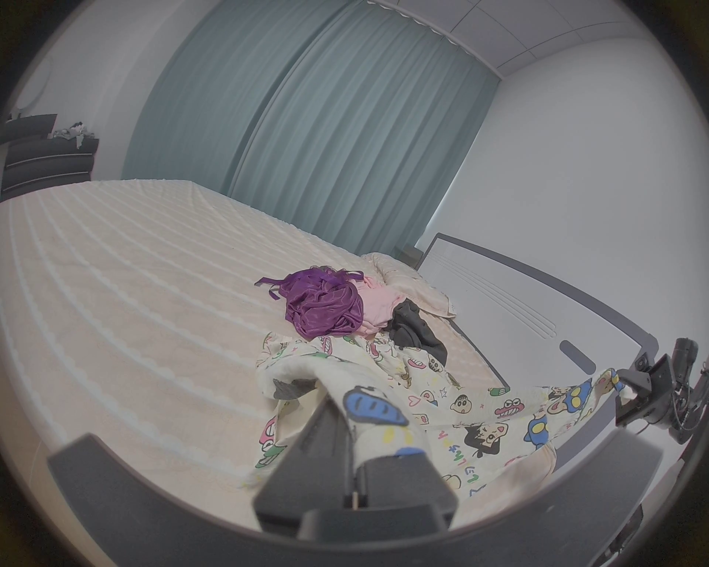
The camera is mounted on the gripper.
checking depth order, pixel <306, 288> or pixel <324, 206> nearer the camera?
pixel <306, 288>
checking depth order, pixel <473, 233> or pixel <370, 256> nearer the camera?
pixel <473, 233>
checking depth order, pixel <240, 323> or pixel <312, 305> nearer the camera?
pixel <240, 323>
